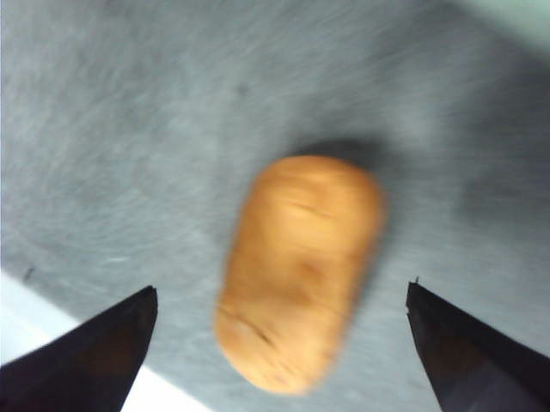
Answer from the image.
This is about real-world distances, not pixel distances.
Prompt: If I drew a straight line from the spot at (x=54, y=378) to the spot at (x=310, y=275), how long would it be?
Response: Approximately 7.0cm.

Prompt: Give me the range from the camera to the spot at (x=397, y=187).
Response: Roughly 15.6cm from the viewpoint.

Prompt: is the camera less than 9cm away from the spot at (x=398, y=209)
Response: no

